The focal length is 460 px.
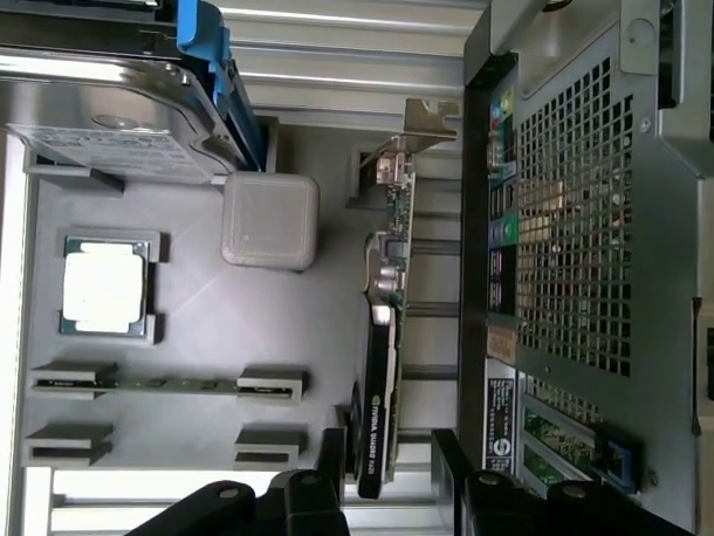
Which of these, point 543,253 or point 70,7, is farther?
point 543,253

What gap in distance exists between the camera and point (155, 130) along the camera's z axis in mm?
173

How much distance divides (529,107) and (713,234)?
0.413 feet

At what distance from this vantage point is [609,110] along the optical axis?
0.527 ft

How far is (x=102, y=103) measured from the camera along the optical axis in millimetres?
147

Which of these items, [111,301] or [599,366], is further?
[111,301]

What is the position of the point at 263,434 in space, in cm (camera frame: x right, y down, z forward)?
(-5.4, 9.6, 26.5)

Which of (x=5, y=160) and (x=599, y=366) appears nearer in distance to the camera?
(x=599, y=366)

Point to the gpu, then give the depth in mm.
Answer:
(383,334), 200 mm

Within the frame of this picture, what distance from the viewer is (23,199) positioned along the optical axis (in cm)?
26.8

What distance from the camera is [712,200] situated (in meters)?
0.120

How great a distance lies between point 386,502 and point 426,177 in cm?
20.4

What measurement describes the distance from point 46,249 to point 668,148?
0.303 m

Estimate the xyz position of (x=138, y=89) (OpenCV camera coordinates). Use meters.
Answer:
(-0.065, -0.053, 0.135)

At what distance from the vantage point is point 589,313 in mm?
170

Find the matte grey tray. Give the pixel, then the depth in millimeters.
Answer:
[214,334], 271 millimeters

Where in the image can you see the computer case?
(576,218)

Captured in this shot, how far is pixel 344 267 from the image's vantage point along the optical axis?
0.281m

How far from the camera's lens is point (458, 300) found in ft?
0.942

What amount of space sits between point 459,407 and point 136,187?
0.230m
